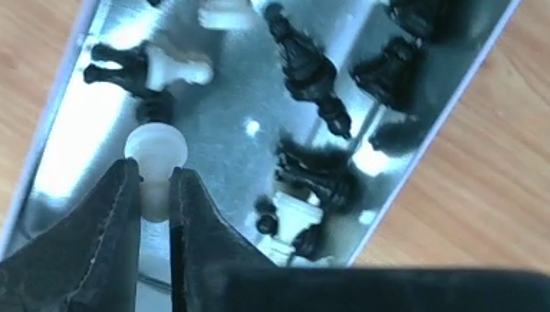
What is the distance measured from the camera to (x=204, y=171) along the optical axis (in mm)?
253

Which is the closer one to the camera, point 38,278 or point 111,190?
point 38,278

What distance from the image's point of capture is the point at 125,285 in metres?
0.107

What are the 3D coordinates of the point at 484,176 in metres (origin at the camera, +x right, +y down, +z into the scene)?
(0.085, 0.007, 0.272)

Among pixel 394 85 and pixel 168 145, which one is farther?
pixel 394 85

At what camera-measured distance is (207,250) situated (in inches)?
3.63

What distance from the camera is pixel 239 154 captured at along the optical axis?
0.828 feet

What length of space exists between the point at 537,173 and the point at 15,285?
0.243m

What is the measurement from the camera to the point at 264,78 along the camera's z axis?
9.38 inches

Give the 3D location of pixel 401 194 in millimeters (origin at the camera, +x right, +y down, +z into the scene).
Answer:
(51, 16, 272)

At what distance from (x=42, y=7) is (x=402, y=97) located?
137 millimetres

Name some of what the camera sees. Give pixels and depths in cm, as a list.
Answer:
- cream pawn (157, 148): 15.1 cm

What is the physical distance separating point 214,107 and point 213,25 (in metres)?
0.041

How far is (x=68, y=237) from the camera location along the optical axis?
96 millimetres

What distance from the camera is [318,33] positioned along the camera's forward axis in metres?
0.233

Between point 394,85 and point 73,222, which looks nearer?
point 73,222

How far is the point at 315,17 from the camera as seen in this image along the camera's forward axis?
0.754ft

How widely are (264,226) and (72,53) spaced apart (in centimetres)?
10.6
